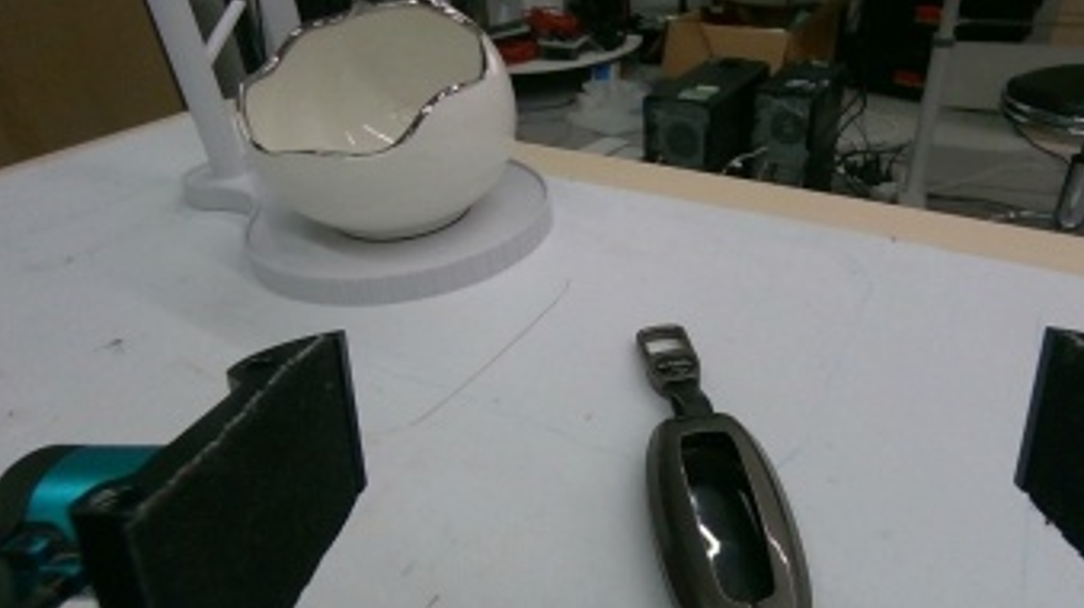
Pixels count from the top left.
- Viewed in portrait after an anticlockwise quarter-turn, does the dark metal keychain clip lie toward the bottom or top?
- top
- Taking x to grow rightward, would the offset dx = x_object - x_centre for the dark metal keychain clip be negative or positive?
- positive
